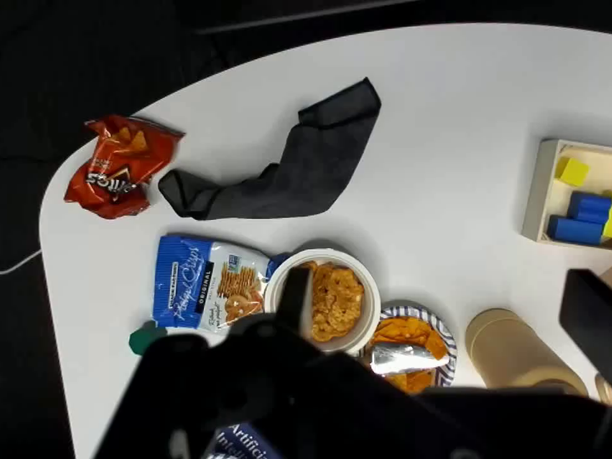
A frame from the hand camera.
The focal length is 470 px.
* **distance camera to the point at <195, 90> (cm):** 67.5
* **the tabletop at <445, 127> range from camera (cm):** 63.2
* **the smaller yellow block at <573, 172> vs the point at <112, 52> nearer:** smaller yellow block at <573, 172>
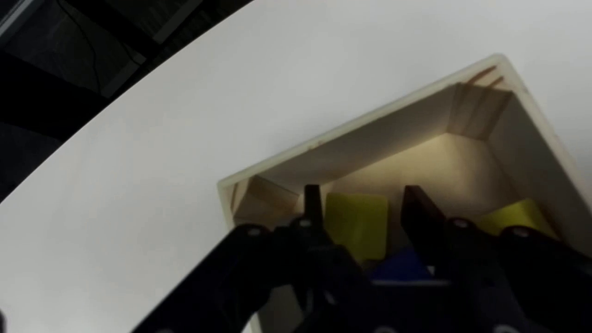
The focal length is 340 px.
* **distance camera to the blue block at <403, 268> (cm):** 14.5
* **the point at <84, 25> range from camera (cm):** 152.1
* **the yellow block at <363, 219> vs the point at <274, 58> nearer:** yellow block at <363, 219>
